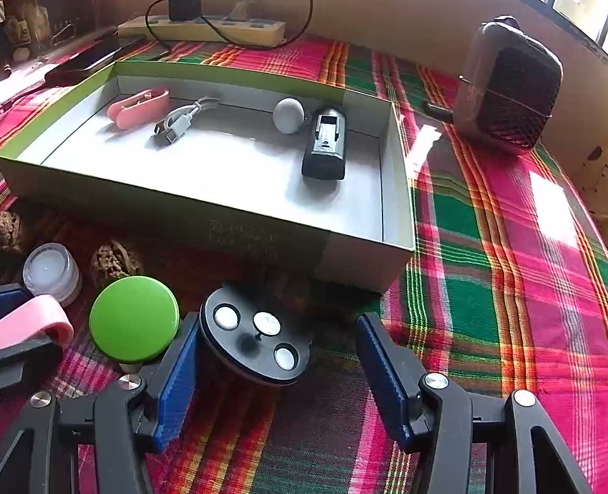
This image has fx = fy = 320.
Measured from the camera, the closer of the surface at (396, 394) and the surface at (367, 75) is the surface at (396, 394).
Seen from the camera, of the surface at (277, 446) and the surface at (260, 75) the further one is the surface at (260, 75).
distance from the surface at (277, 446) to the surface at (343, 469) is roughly 2.8 centimetres
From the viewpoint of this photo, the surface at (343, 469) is 10.0 centimetres away.
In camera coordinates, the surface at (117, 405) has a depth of 6.2 centimetres.
